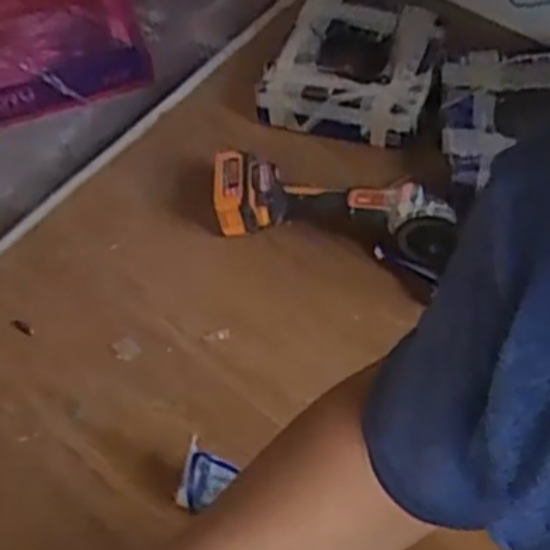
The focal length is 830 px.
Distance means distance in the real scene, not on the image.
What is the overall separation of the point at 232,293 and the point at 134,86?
0.56m

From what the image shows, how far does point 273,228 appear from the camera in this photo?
1.25 metres

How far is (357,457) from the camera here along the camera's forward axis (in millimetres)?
407

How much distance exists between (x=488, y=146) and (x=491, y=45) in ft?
0.67

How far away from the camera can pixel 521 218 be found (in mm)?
213

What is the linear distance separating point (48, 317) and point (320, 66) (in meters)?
0.59

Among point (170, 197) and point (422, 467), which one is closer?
point (422, 467)

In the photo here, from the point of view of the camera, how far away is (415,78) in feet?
4.47

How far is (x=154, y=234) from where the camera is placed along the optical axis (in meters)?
1.30

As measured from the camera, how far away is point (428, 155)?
4.347ft

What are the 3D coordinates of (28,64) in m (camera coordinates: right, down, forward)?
(-0.414, -0.354, 1.478)

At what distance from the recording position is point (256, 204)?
3.963 ft

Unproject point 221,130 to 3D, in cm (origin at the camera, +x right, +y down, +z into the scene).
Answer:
(-8.5, -23.2, 137.8)

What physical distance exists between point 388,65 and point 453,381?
1.18 metres

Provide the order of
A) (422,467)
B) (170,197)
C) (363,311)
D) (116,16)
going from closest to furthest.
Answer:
(422,467) → (363,311) → (170,197) → (116,16)

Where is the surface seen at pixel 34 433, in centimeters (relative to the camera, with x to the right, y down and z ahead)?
(-30.9, 20.6, 108.4)

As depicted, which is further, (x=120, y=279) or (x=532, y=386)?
(x=120, y=279)

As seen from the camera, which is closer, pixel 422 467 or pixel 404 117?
pixel 422 467

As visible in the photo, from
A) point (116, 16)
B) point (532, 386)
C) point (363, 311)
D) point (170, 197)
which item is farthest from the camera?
point (116, 16)

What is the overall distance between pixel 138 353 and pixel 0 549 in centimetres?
30.0

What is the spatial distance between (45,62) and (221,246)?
0.48 metres

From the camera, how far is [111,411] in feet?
3.58

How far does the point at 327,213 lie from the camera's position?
1223 mm
